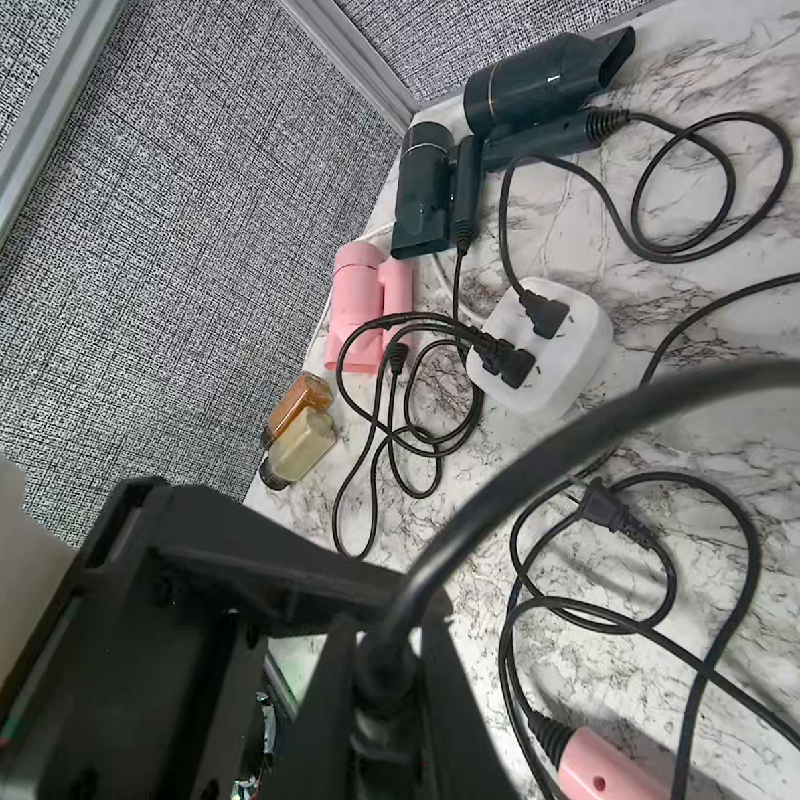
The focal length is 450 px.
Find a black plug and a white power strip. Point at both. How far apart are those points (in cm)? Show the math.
Black plug: at (600, 509), depth ~ 28.3 cm
White power strip: at (569, 355), depth ~ 33.0 cm
Offset across the image ~ 9.4 cm
Depth offset = 33.0 - 28.3 = 4.7 cm
Distance = sqrt(offset across the image**2 + depth offset**2) = sqrt(9.4**2 + 4.7**2) = 10.5 cm
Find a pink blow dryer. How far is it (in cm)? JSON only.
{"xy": [373, 280], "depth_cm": 54.6}
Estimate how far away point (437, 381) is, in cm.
46.7
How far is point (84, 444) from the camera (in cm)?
61.1
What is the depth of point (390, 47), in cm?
70.4
